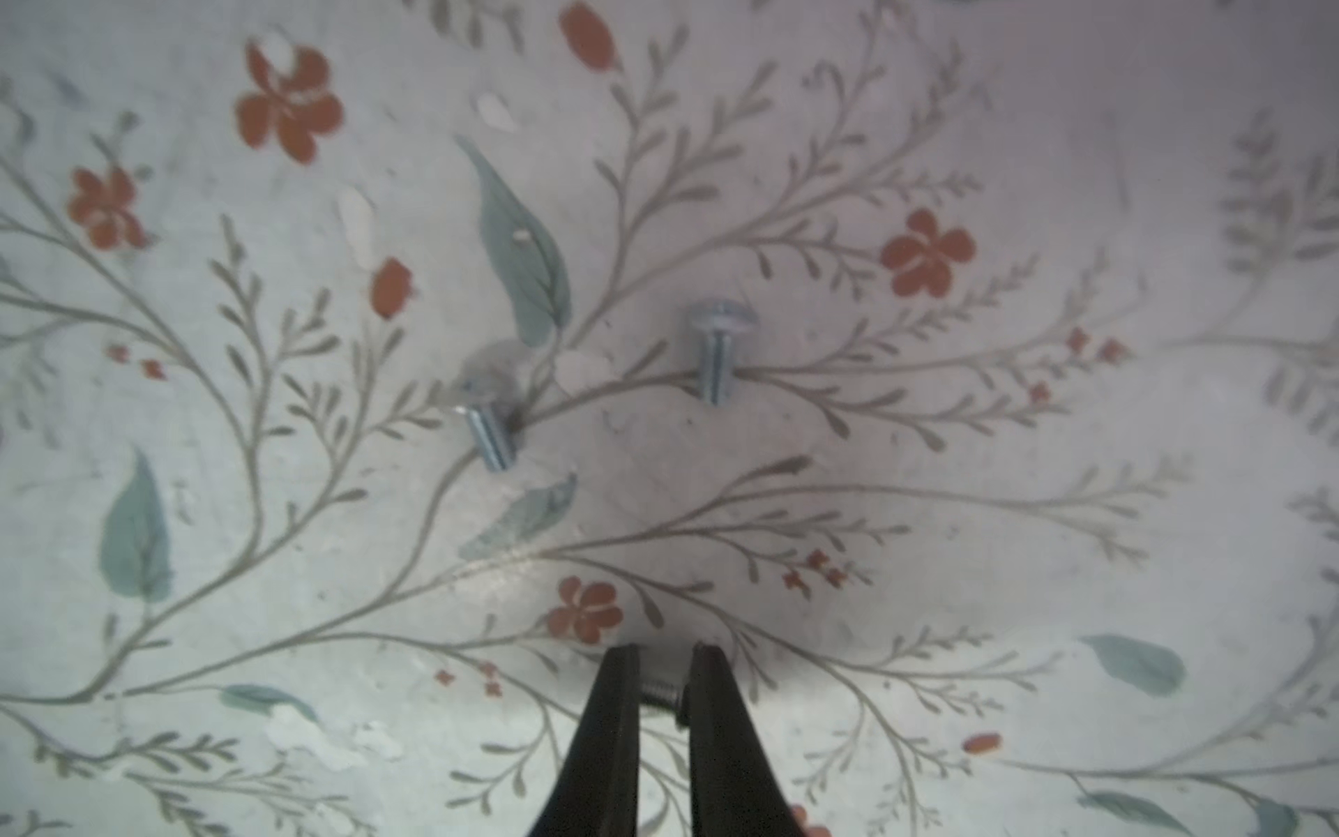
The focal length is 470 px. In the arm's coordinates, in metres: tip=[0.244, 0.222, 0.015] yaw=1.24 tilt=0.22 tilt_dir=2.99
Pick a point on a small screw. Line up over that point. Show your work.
Small screw: pixel (722, 321)
Where the gripper would land: (667, 659)
Offset right in the image ≈ 0.009 m
Offset up in the image ≈ 0.066 m
Image right, in the arm's axes = (cos(yaw), sin(yaw)) = (cos(1.24), sin(1.24)) = (0.325, 0.946)
Image up, in the arm's axes = (-sin(yaw), cos(yaw)) = (-0.946, 0.325)
Move = offset right * image right + offset up * image up = 0.009 * (0.325, 0.946) + 0.066 * (-0.946, 0.325) = (-0.060, 0.030) m
Target = tip + move = (0.244, 0.222) + (-0.060, 0.030) = (0.184, 0.252) m
Distance to move = sqrt((-0.060)^2 + 0.030^2) = 0.067 m
Lined up to begin with (within 0.02 m)? 0.067 >= 0.02, so no
